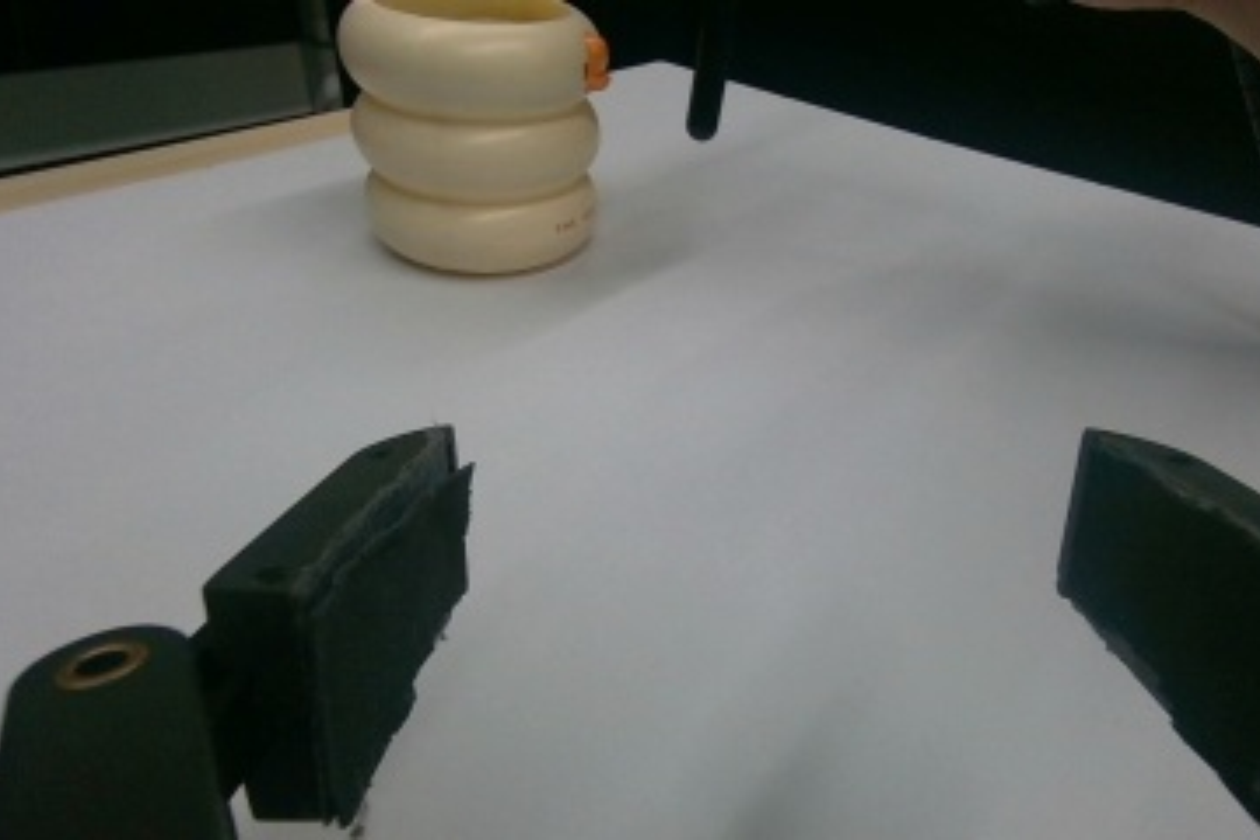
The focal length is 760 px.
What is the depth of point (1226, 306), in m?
0.394
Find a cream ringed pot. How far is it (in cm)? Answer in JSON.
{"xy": [477, 71], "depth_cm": 27.4}
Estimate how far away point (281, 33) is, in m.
1.622
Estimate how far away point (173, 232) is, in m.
0.330
